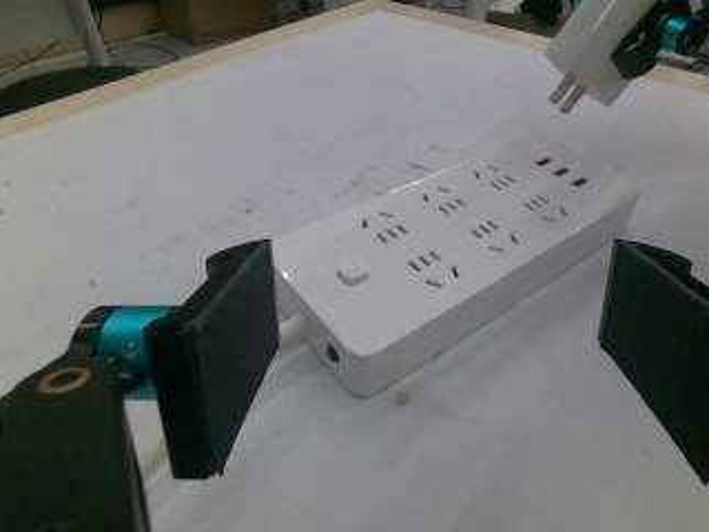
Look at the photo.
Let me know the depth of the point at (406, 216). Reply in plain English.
Looks like 25.7 cm.
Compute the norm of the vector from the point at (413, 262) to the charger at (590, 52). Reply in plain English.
13.3 cm
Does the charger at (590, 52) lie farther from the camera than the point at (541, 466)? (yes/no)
Yes
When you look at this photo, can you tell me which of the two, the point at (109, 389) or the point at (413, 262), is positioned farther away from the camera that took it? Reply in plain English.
I think the point at (413, 262).
